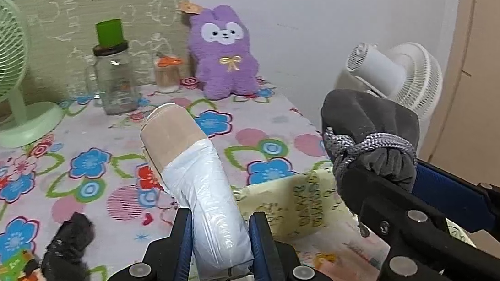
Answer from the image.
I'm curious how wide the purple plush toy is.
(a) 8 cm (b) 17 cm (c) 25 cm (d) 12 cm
(d) 12 cm
